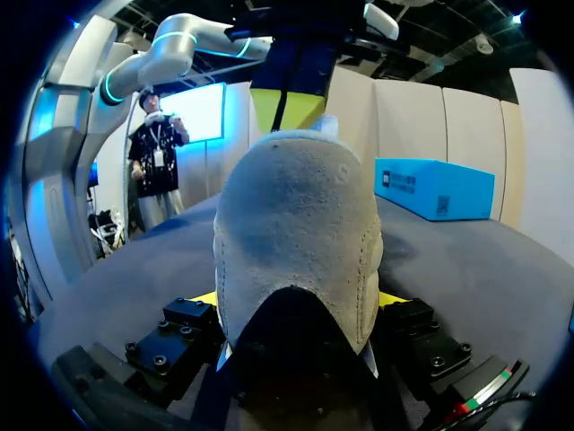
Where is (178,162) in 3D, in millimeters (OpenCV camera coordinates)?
(-1348, -654, 1713)

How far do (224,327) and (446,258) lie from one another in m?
0.277

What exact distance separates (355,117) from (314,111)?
1.850m

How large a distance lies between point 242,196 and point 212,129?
2.058 meters

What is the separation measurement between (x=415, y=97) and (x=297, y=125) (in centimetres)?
221.8

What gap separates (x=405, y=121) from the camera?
1557mm

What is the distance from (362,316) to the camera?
0.066 m

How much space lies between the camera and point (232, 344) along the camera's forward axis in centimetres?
6.4

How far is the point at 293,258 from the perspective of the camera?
6.0 centimetres

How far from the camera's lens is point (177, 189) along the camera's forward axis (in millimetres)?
1299

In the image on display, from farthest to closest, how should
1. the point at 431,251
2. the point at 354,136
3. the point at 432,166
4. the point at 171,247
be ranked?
1. the point at 354,136
2. the point at 432,166
3. the point at 171,247
4. the point at 431,251

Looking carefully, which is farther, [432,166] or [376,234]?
[432,166]

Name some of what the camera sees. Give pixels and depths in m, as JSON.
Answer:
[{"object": "shoe", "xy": [295, 243], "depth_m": 0.060}]

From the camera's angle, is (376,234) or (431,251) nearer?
(376,234)

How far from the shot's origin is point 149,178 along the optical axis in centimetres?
105.2

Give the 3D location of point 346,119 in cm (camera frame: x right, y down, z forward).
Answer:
(44.6, -95.3, 156.1)

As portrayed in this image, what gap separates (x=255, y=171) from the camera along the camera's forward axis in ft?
0.197

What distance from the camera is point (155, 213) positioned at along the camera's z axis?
1183mm
